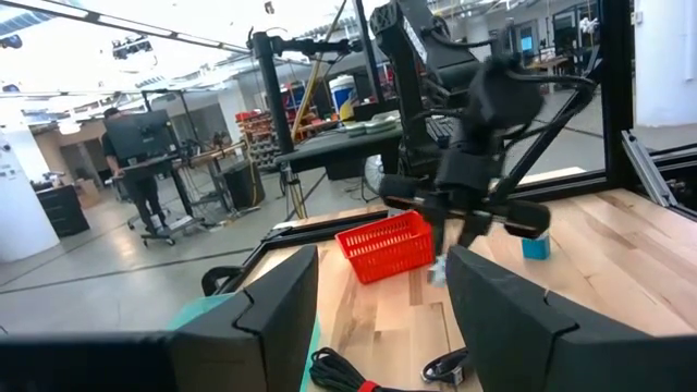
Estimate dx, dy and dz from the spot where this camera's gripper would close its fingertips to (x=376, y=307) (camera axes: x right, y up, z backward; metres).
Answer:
(0.025, -0.134, -0.392)

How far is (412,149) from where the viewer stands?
665 millimetres

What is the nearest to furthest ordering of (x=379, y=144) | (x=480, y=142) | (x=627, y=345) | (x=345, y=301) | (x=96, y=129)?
(x=627, y=345) → (x=480, y=142) → (x=345, y=301) → (x=379, y=144) → (x=96, y=129)

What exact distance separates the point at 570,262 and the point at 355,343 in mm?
317

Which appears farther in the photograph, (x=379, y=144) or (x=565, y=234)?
(x=379, y=144)

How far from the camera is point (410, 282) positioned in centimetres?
53.9

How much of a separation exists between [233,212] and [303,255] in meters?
4.41

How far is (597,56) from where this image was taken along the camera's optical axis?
601 mm

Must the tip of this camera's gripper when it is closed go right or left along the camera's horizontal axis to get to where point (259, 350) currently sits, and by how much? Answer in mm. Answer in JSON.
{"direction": "left", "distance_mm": 25}

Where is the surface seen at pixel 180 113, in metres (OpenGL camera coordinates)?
(-2.071, 1.045, -4.238)

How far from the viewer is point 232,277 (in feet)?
2.22

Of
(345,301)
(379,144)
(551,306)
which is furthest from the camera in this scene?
(379,144)

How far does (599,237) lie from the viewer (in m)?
0.53

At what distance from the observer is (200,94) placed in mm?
4265

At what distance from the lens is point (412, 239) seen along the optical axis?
22.39 inches

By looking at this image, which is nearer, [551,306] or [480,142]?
[551,306]

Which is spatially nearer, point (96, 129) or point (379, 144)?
point (379, 144)

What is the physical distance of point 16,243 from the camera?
4053 mm

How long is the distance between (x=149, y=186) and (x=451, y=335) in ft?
13.36

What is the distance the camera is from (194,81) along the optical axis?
432.1cm

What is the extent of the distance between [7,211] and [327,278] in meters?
5.12

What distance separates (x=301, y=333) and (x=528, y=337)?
0.159 ft

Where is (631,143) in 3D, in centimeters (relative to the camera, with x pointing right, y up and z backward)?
(49.7, 10.1, -62.0)

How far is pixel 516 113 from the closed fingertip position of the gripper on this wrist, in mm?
305

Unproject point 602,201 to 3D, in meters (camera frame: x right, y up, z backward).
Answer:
(0.455, -0.003, -0.633)

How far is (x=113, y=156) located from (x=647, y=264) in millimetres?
3901

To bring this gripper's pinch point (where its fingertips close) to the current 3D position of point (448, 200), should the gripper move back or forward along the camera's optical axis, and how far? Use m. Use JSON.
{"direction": "forward", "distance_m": 0.284}
